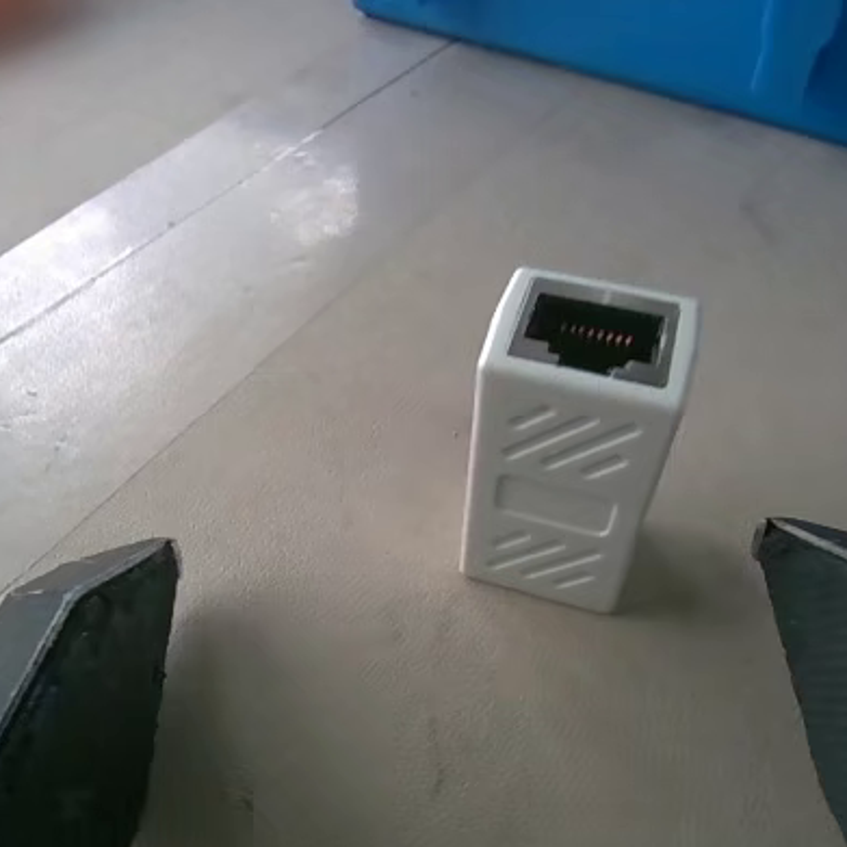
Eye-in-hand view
Input: How wide does the hand have to open to take the white coupler at (581, 445) (cm)?
Output: about 2.0 centimeters
Input: Along its longest axis, how long is the white coupler at (581, 445) (cm)?
Output: about 3.7 centimeters
